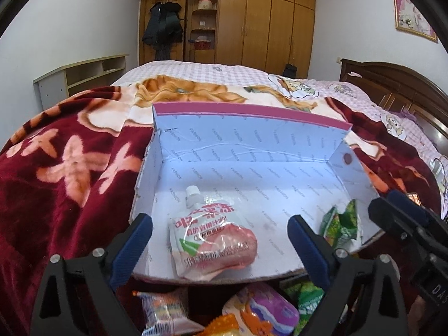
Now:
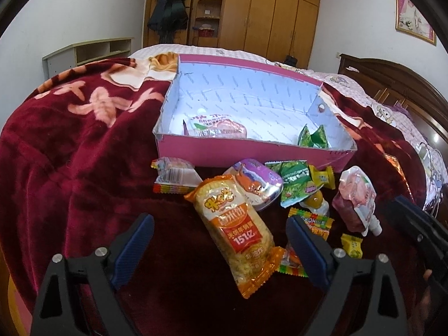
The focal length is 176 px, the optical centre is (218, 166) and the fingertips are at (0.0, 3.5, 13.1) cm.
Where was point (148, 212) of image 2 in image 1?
out of view
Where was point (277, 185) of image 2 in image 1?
[292, 325]
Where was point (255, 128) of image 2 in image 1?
[267, 208]
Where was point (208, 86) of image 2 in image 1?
[201, 143]
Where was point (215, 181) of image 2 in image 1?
[214, 334]
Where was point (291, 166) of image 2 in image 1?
[312, 291]
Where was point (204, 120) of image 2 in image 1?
[195, 228]
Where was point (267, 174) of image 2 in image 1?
[280, 310]
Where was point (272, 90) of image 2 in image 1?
[288, 140]
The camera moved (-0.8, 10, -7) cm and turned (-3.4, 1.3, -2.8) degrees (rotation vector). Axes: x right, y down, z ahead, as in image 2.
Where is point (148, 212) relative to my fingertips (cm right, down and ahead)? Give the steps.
Same point in image 1: out of view, so can't triangulate
Depth: about 14.0 cm
Right of the camera: about -6.1 cm
Down from the camera: about 4.0 cm
Offset = (right, down, depth) - fingertips = (-6.1, 4.0, 14.0) - (0.0, 3.5, 13.1) = (-6.1, 0.5, 0.9) cm
Would closing now pinch that exact spot? no
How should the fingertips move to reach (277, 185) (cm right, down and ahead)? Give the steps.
Same point in image 1: (292, 325)
Lens distortion: too large to triangulate
Depth: about 16.3 cm
Right of the camera: about 5.8 cm
Down from the camera: about 1.8 cm
Offset = (right, down, depth) - fingertips = (5.8, 1.8, 16.3) - (0.0, 3.5, 13.1) = (5.8, -1.7, 3.2) cm
Would closing now pinch that exact spot? no
